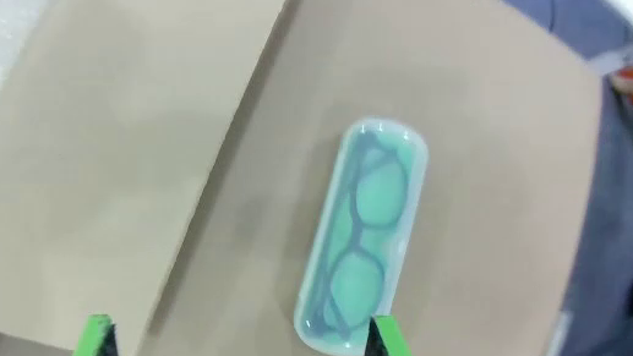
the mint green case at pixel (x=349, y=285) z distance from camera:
11.3 inches
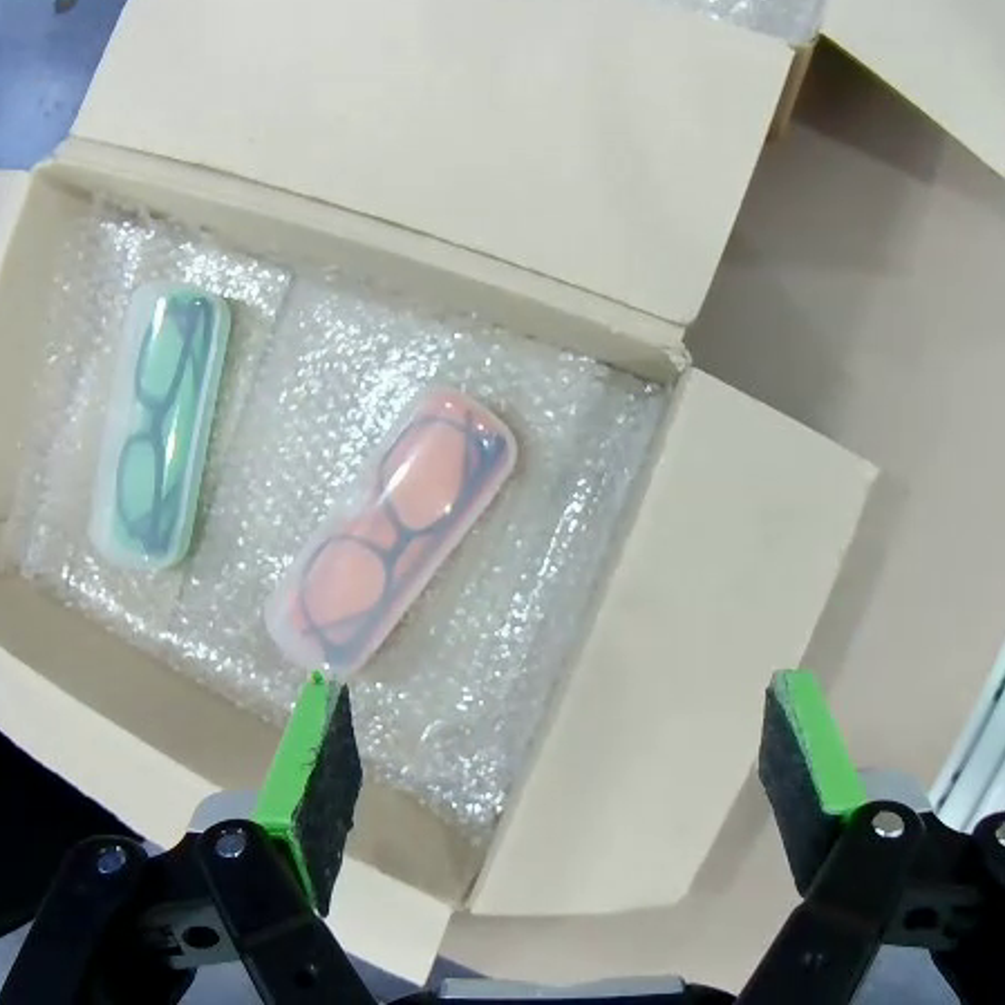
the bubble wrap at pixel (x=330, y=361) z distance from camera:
17.0 inches
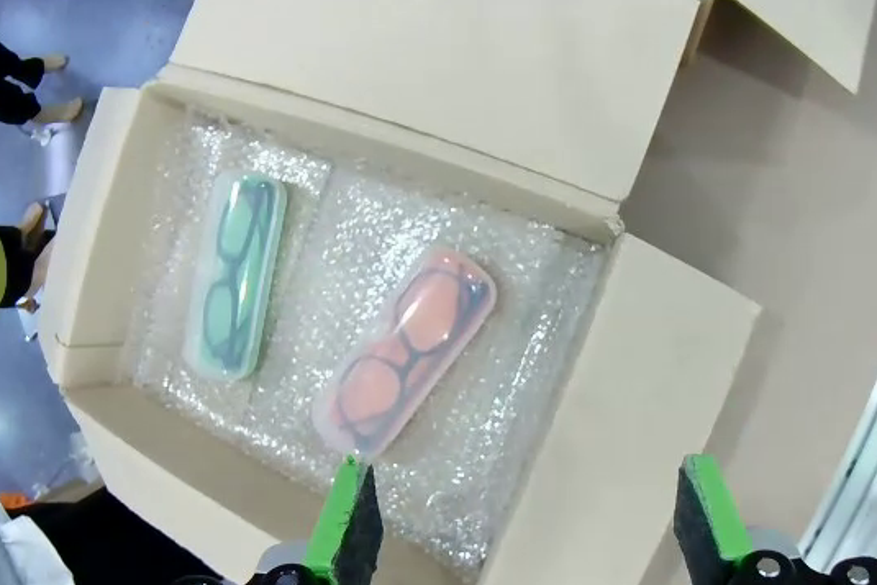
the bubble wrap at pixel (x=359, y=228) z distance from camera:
17.0 inches
